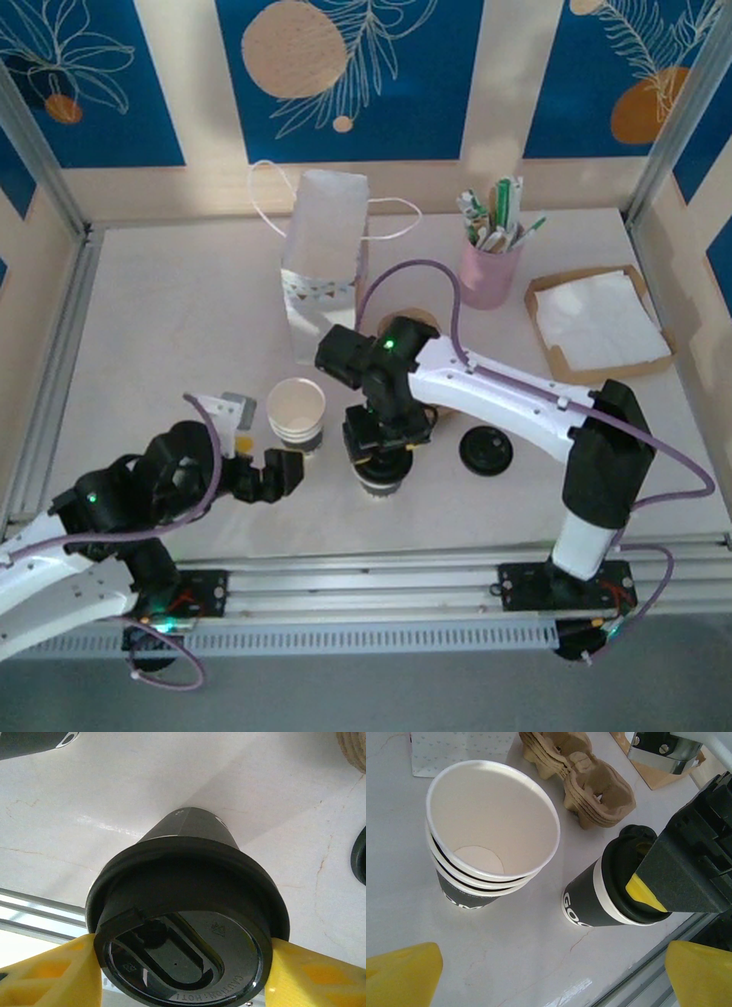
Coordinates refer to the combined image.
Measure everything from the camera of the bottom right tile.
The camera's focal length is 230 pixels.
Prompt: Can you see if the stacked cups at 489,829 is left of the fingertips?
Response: yes

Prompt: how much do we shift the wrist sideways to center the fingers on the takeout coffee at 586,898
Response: Close to 3.7 centimetres right.

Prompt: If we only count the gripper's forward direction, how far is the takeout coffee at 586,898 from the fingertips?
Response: 13.5 centimetres ahead.

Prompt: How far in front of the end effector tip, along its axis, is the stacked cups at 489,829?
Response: Around 14.6 centimetres to go.

